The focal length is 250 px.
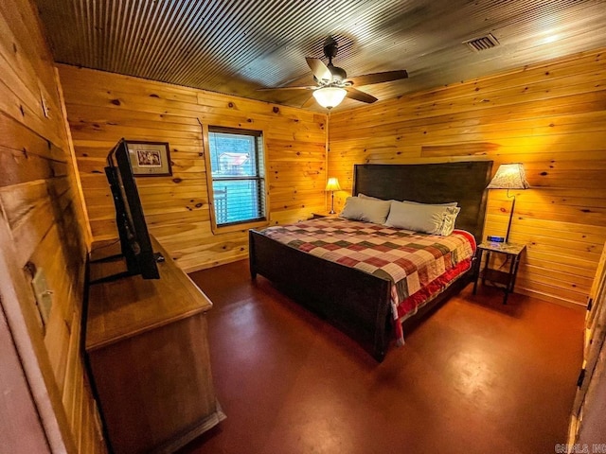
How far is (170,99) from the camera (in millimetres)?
2998

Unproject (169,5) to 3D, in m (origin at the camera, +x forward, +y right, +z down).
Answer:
(1.62, -0.85, -1.41)

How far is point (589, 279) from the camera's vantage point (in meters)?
2.42

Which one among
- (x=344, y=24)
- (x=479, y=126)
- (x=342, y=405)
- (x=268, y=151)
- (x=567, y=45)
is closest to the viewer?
(x=342, y=405)

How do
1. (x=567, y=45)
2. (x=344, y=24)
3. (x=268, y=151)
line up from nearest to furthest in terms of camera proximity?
1. (x=344, y=24)
2. (x=567, y=45)
3. (x=268, y=151)

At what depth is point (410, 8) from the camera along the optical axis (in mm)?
1650

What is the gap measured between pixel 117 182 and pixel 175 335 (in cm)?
97

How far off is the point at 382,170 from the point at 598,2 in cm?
238

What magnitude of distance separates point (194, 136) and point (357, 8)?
7.69 feet

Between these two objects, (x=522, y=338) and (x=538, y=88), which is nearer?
(x=522, y=338)

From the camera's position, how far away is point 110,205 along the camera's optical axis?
2.79 meters

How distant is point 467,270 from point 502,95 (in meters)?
1.90

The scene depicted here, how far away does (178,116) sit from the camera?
3.07m

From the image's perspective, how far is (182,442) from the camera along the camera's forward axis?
4.19 ft

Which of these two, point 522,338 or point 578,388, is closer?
point 578,388

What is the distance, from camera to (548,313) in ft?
8.00

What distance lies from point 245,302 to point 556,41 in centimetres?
359

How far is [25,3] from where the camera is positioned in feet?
4.50

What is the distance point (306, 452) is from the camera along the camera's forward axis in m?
1.29

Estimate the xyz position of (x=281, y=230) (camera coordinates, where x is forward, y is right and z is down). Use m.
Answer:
(3.02, -0.25, 0.04)

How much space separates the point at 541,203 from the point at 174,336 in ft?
11.2

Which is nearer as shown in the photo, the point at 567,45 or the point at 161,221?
the point at 567,45

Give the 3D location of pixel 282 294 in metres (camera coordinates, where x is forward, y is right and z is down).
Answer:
(2.84, -0.23, 0.75)
